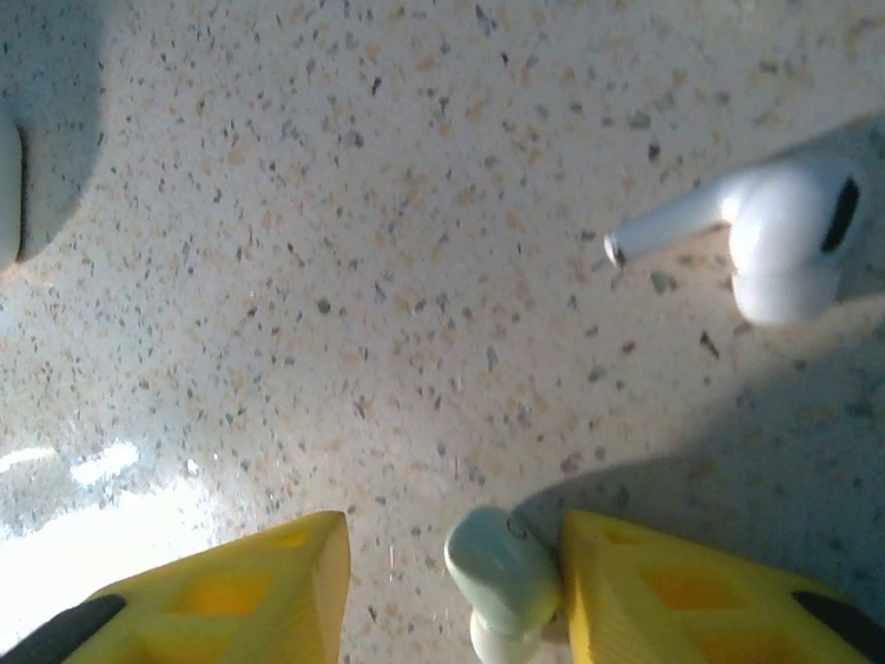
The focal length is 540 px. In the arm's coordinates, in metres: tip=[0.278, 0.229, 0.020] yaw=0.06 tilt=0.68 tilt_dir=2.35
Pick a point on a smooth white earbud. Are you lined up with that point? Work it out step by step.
Smooth white earbud: at (797, 210)
Going straight down, the gripper lands at: (452, 538)
Offset right in the image ≈ 0.051 m
Offset up in the image ≈ 0.048 m
Image right, in the arm's axes = (cos(yaw), sin(yaw)) = (cos(0.06), sin(0.06)) = (0.998, 0.060)
Image up, in the arm's axes = (-sin(yaw), cos(yaw)) = (-0.060, 0.998)
Move = offset right × image right + offset up × image up = 0.051 × (0.998, 0.060) + 0.048 × (-0.060, 0.998) = (0.048, 0.051) m
Goal = tip + move = (0.278, 0.229) + (0.048, 0.051) = (0.326, 0.280) m
Distance to move = √(0.048² + 0.051²) = 0.070 m
Lined up (within 0.02 m)? 0.070 ≥ 0.02, so no
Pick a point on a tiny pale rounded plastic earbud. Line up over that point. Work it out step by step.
Tiny pale rounded plastic earbud: at (499, 566)
Going straight down, the gripper lands at: (452, 538)
Offset right in the image ≈ 0.009 m
Offset up in the image ≈ -0.004 m
Image right, in the arm's axes = (cos(yaw), sin(yaw)) = (cos(0.06), sin(0.06)) = (0.998, 0.060)
Image up, in the arm's axes = (-sin(yaw), cos(yaw)) = (-0.060, 0.998)
Move = offset right × image right + offset up × image up = 0.009 × (0.998, 0.060) + (-0.004) × (-0.060, 0.998) = (0.009, -0.003) m
Goal = tip + move = (0.278, 0.229) + (0.009, -0.003) = (0.287, 0.226) m
Distance to move = √(0.009² + (-0.003)²) = 0.009 m
Lined up to begin with (within 0.02 m)? 0.009 < 0.02, so yes
